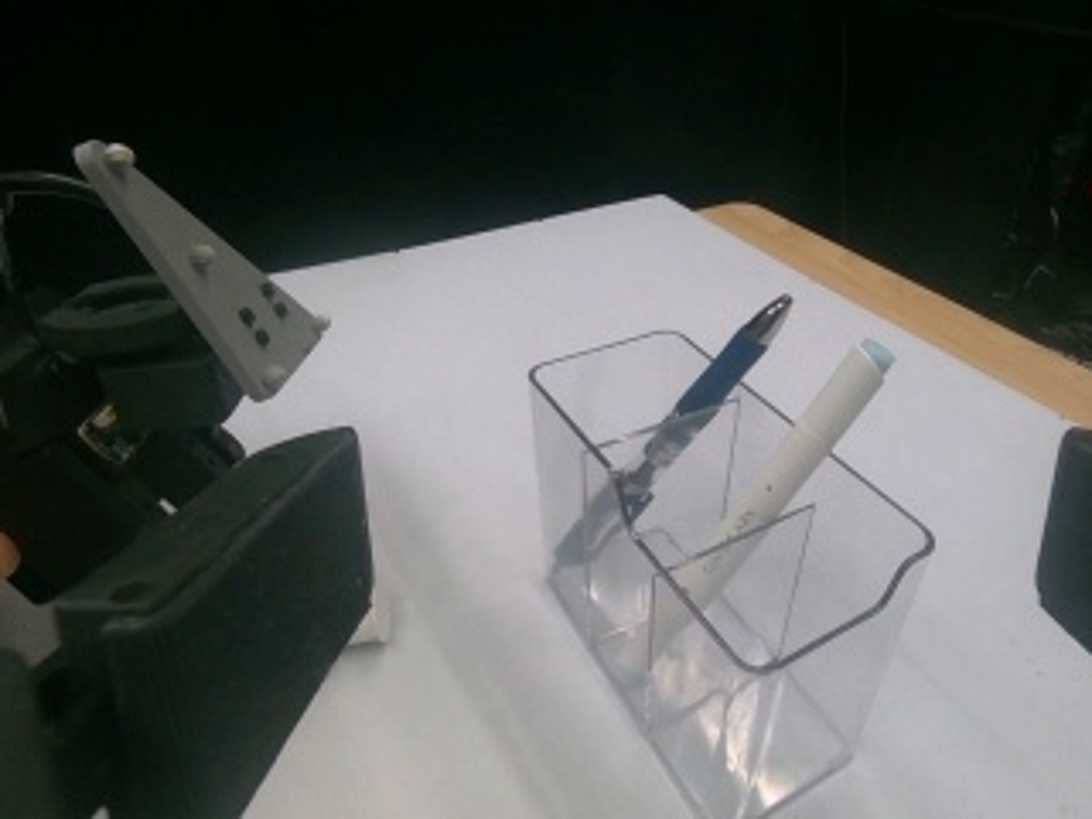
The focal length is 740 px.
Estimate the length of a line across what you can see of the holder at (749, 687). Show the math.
Physical size: about 15.1 cm
Edge pixels: (602, 349), (854, 738)
Size in the image = sqrt((854 - 602)^2 + (738 - 349)^2) = 463 px
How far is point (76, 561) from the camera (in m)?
0.198
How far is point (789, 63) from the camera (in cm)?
135.5
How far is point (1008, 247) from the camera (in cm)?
173.9
